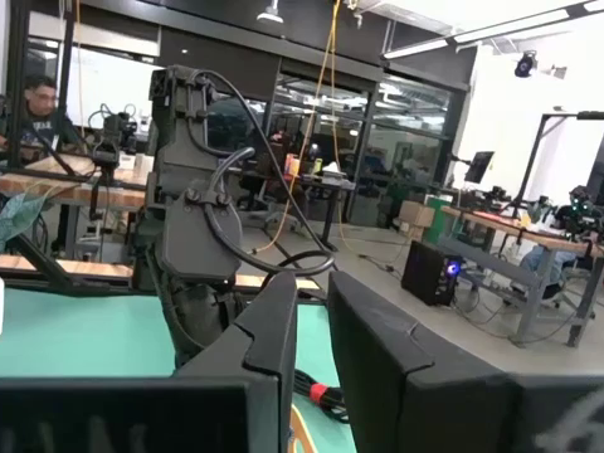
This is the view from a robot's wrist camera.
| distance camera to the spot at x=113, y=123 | 68.5 in |
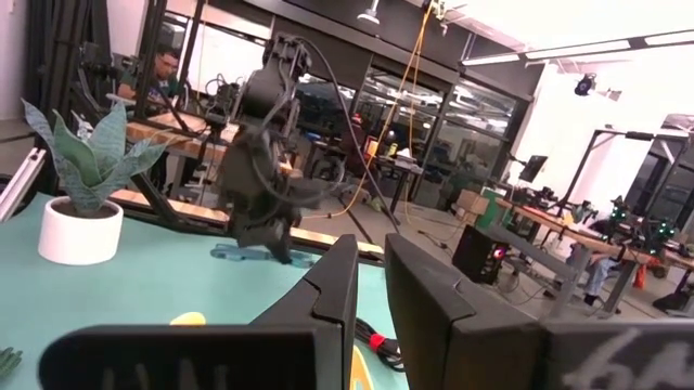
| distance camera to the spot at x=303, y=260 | 29.7 in |
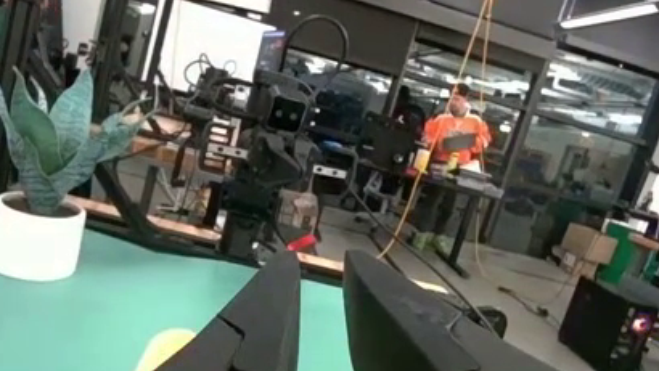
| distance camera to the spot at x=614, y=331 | 123.2 in |
